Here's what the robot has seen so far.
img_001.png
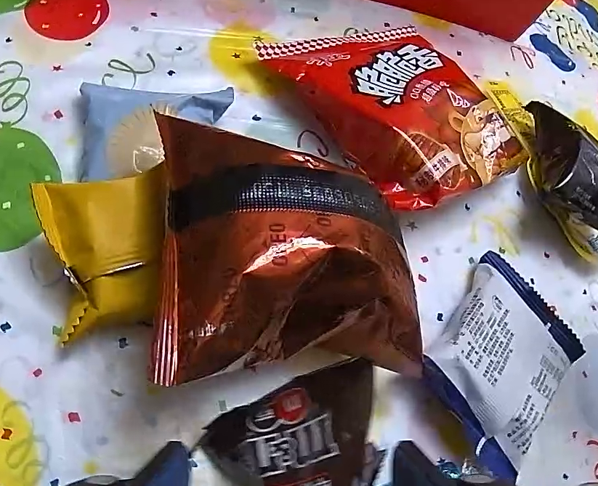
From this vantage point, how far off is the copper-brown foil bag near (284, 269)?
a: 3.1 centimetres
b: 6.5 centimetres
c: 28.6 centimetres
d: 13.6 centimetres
d: 13.6 centimetres
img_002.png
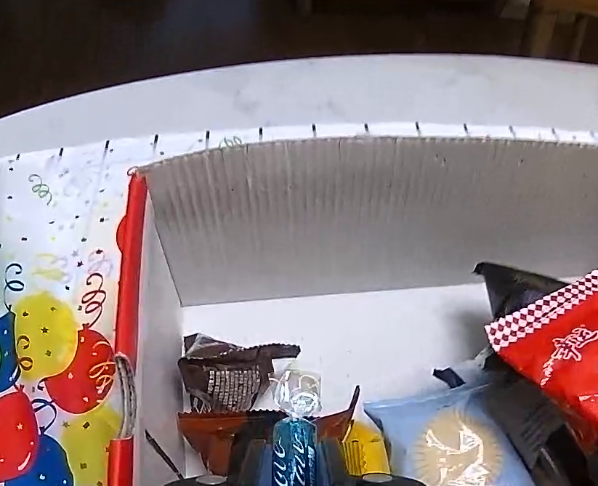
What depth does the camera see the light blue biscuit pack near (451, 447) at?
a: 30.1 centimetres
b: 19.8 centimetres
b: 19.8 centimetres
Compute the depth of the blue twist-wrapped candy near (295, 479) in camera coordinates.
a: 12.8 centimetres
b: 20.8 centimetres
a: 12.8 centimetres
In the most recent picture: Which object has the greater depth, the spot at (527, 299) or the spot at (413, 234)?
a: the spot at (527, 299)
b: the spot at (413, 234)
b: the spot at (413, 234)
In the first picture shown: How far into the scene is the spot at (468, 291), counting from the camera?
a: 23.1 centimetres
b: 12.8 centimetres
a: 23.1 centimetres
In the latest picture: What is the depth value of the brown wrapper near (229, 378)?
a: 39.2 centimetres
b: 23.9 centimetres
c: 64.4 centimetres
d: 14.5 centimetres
b: 23.9 centimetres
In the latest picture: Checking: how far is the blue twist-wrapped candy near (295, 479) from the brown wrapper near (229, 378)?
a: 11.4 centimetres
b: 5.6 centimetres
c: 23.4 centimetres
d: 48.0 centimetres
a: 11.4 centimetres
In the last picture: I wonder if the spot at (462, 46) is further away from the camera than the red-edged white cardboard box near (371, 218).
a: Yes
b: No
a: Yes
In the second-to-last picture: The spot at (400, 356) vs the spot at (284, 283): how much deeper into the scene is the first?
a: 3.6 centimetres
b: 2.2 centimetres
b: 2.2 centimetres
